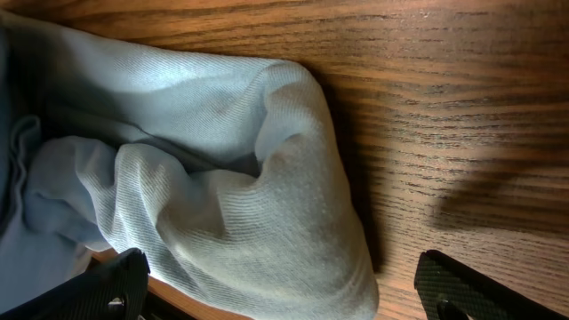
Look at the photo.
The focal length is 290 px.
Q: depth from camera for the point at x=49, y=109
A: 160 mm or so.
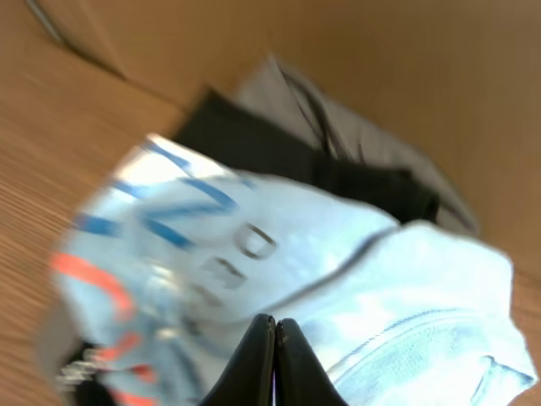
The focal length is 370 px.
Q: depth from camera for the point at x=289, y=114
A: 243 mm or so.
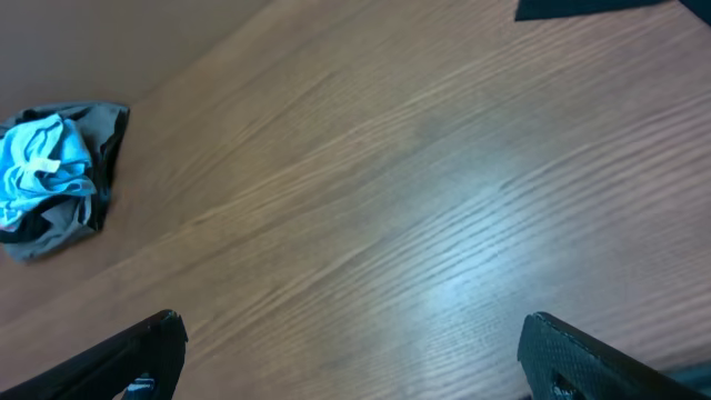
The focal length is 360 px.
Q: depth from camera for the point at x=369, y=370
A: 386 mm or so.
